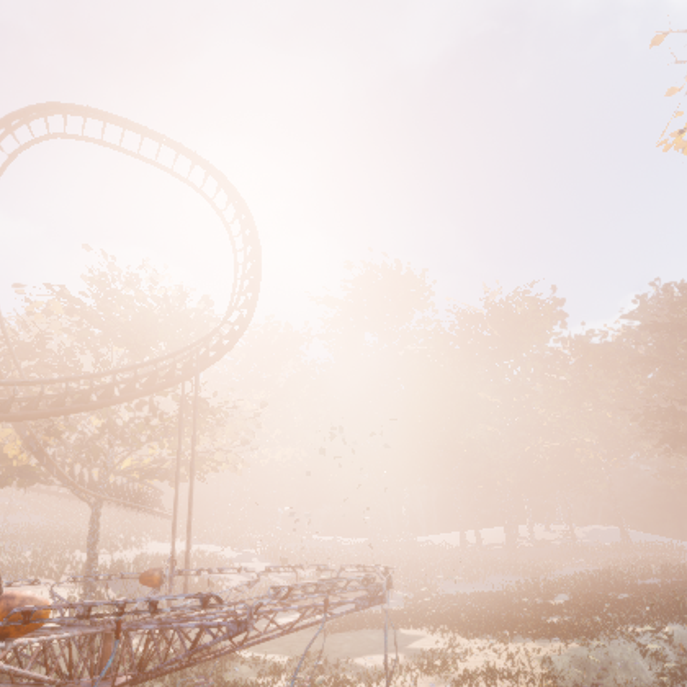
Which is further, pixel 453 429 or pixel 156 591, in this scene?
pixel 453 429

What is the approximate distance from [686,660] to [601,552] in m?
62.8

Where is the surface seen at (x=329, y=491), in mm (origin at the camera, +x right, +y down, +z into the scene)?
(-2134, 21036, 75312)

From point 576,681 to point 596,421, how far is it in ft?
178

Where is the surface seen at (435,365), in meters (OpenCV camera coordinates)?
(12.14, 2.89, 70.10)

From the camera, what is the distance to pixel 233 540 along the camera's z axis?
5448cm

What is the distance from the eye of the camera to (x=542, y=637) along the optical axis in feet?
70.2

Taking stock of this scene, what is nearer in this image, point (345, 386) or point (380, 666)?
point (380, 666)

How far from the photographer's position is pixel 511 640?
67.0ft

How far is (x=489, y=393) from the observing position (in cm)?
6848

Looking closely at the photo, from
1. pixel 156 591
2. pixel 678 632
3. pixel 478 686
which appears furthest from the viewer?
pixel 678 632

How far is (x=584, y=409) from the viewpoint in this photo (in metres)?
71.6

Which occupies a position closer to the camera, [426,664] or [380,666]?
[426,664]

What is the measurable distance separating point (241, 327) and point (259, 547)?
36.0m

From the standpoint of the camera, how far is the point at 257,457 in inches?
2786

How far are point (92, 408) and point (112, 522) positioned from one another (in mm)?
57468

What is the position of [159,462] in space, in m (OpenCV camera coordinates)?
(-12.62, 8.08, 35.66)

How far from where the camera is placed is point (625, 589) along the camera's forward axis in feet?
117

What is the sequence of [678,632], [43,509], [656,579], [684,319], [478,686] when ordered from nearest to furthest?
[478,686] → [678,632] → [656,579] → [684,319] → [43,509]

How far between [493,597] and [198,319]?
24.9 m

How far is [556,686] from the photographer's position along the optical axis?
1621 centimetres

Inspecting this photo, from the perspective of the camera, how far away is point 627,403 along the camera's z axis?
67019 millimetres

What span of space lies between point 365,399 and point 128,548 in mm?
32166
